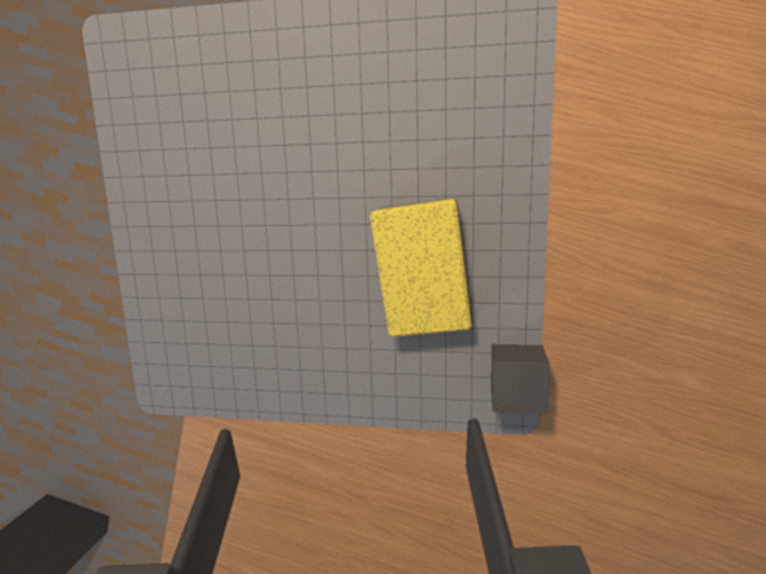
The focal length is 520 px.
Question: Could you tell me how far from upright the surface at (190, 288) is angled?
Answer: ~90 degrees.

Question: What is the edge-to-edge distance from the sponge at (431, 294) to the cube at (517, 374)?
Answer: ~27 millimeters.

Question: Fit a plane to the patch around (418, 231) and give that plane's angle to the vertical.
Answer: ~90 degrees.

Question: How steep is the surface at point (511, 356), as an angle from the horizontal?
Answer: ~89 degrees.

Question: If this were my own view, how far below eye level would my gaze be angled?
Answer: ~74 degrees.

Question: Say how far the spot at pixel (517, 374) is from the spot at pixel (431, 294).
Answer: ~83 millimeters.

